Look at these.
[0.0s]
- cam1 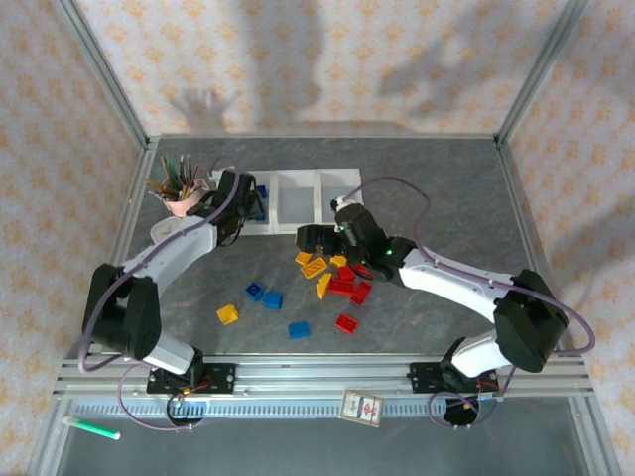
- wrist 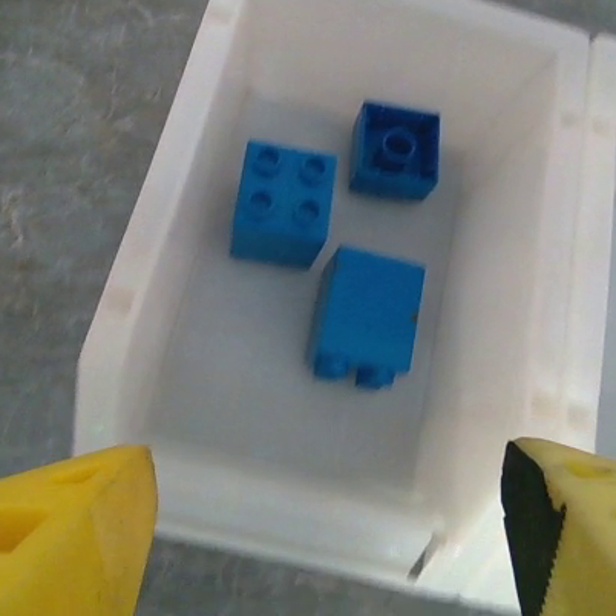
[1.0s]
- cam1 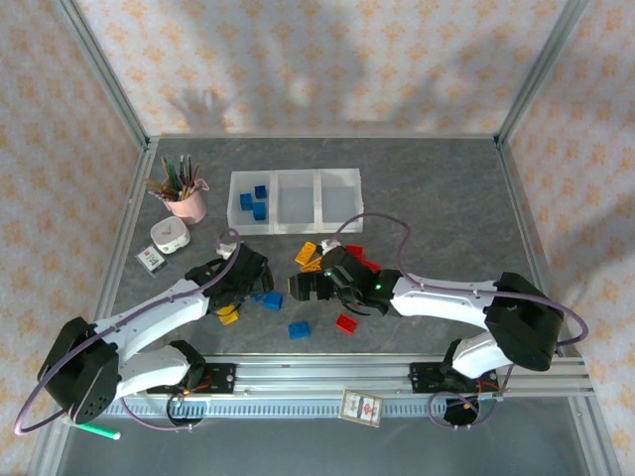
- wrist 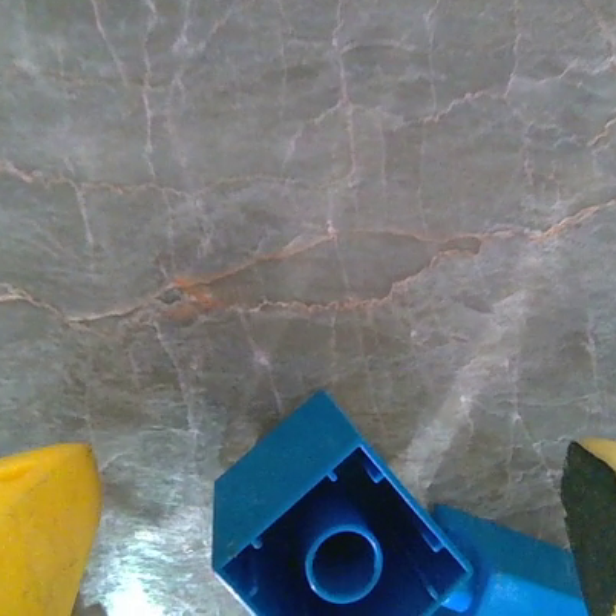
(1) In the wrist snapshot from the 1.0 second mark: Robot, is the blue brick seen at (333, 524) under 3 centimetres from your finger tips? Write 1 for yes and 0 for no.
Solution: 1
